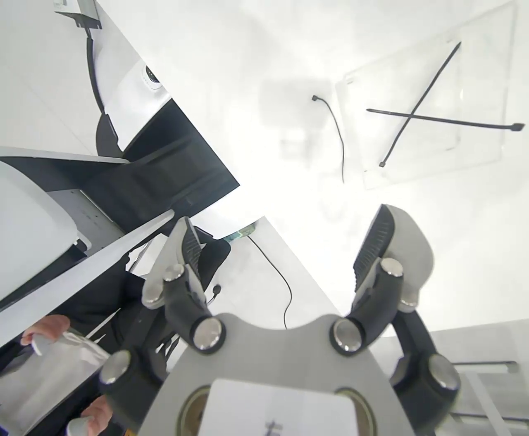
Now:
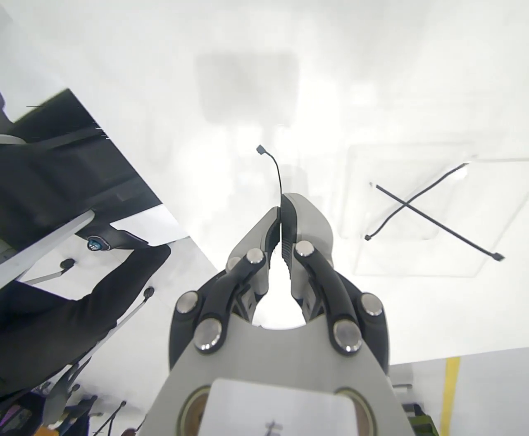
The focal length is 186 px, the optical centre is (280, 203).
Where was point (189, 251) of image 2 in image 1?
[245, 249]
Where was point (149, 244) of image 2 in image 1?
[214, 237]
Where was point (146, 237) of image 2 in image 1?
[211, 231]
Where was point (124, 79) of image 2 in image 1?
[189, 64]
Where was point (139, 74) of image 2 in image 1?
[198, 57]
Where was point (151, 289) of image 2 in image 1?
[218, 286]
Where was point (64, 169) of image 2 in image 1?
[154, 177]
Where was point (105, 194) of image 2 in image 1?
[180, 195]
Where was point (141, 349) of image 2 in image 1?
hidden
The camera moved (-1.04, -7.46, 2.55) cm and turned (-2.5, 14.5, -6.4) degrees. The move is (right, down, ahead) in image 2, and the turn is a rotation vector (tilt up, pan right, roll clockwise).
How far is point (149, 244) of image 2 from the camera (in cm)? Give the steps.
Match in image 1: (214, 237)
Lens distortion: small
Without the rotation = (214, 237) rotated by (2.5, -14.5, 6.4) degrees = (152, 221)
Parallax in y = 221 − 244 = -23 px
Pixels from centre = 221 − 203 = 18 px
Depth = (focal length × move down − pixels from centre × move ahead) / parallax = (186 × (-7.46) − 18 × 2.55) / (-23) = (-1387.56 − 45.9) / (-23) = -1433.46 / (-23) = 62.3 cm
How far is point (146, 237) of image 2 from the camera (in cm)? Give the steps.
Match in image 1: (211, 231)
Lens distortion: small
Without the rotation = (211, 231) rotated by (2.5, -14.5, 6.4) degrees = (148, 214)
Parallax in y = 214 − 237 = -23 px
Pixels from centre = 214 − 203 = 11 px
Depth = (focal length × move down − pixels from centre × move ahead) / parallax = (186 × (-7.46) − 11 × 2.55) / (-23) = (-1387.56 − 28.05) / (-23) = -1415.61 / (-23) = 61.5 cm
